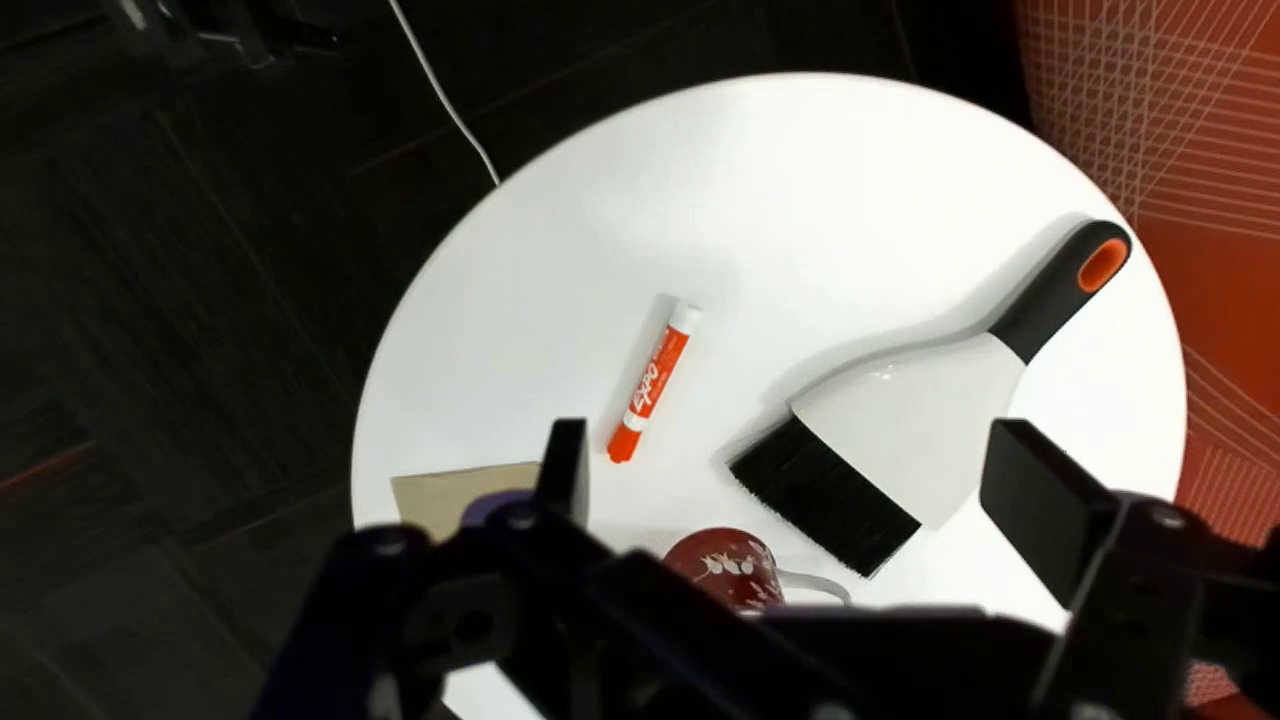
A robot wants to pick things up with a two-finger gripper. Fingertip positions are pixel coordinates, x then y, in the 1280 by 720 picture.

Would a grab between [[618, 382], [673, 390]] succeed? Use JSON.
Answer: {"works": true}

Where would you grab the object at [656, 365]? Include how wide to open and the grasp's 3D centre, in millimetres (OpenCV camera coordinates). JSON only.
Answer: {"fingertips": [[620, 379], [668, 398]], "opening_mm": 36, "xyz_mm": [-1, 18, 490]}

